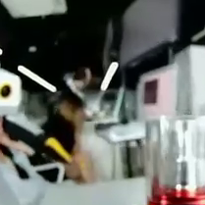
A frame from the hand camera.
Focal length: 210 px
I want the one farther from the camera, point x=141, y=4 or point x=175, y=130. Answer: Point x=141, y=4
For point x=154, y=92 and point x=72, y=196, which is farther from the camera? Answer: Point x=154, y=92
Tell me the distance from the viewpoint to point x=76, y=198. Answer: 483 millimeters
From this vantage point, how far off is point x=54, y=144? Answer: 328 millimeters
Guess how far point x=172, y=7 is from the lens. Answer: 633 millimeters
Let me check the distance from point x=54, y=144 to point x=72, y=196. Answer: 241 millimeters
